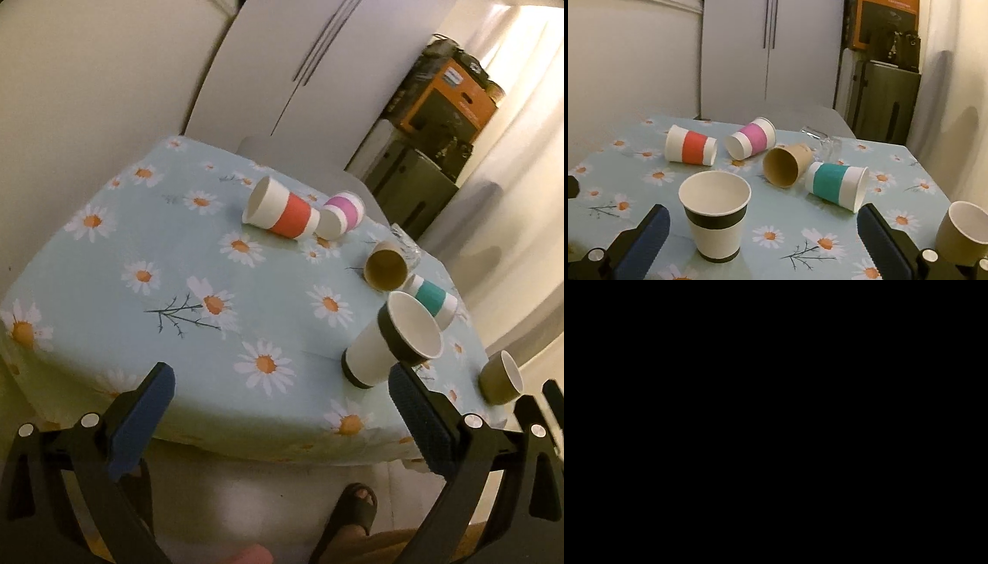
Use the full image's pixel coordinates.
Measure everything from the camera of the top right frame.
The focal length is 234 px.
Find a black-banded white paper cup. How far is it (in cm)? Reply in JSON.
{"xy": [715, 215], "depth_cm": 19.9}
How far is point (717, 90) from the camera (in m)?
1.712
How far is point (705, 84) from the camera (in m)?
1.705
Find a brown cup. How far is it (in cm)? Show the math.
Position in the image: (787, 164)
Edge pixels: (772, 148), (801, 177)
Apparent size = √((801 - 772)² + (177 - 148)²) = 41 px
Actual size ≈ 6.9 cm
Depth = focal length · actual size / apparent size = 234 · 6.9 / 41 = 39.4 cm
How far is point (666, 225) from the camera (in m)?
0.104
